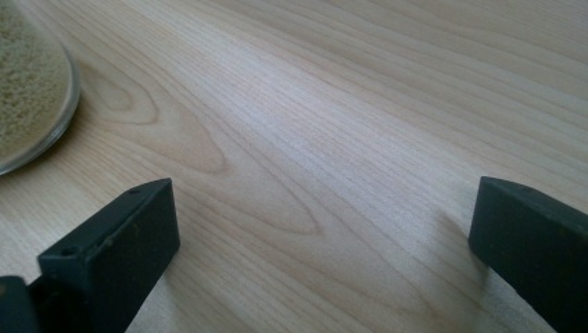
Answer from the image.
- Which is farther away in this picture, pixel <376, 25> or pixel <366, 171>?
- Pixel <376, 25>.
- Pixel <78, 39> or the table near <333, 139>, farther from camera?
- Pixel <78, 39>.
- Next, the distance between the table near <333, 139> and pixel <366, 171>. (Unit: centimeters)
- 2.2 cm.
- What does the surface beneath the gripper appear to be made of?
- Wood or wood-effect laminate
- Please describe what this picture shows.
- The picture shows two dark gripper fingers above a light surface with a wood-grain pattern, with part of a rounded, clear-rimmed object with a speckled, brownish-green interior at the upper left.
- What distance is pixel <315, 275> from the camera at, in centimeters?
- 11.7 cm.
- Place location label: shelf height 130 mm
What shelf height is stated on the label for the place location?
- 130 mm
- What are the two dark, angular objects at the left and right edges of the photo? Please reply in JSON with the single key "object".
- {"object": "gripper fingers"}
